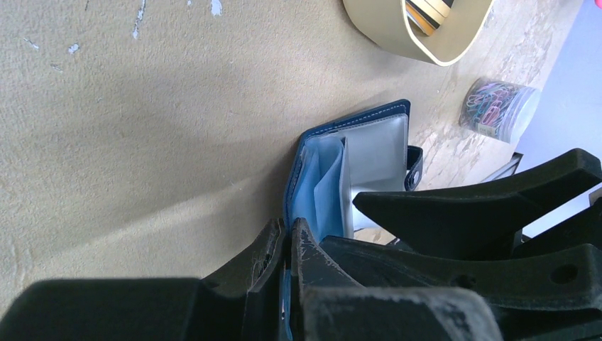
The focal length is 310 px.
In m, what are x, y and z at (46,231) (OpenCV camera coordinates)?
(-0.100, 0.022, 0.116)

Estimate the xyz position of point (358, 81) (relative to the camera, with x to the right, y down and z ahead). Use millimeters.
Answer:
(35, -61, 201)

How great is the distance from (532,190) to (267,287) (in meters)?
0.135

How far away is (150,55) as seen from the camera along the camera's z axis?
0.114 metres

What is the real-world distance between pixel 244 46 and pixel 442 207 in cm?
13.4

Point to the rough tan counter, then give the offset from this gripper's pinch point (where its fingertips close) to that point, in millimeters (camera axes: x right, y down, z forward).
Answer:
(141, 107), offset (-57, -51, -28)

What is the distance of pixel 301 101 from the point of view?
0.573 feet

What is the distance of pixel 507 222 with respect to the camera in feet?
0.509

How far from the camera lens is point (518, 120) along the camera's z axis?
0.994 feet

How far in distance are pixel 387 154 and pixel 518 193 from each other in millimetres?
79

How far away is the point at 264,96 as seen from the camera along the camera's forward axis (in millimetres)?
157

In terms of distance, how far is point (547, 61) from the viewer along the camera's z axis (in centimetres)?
49.0

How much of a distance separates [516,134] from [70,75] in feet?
1.216

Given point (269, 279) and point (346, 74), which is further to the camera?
point (346, 74)

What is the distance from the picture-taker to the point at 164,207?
0.145 m

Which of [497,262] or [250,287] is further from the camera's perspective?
[497,262]

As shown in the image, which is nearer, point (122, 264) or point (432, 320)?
point (432, 320)

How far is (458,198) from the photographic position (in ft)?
0.539
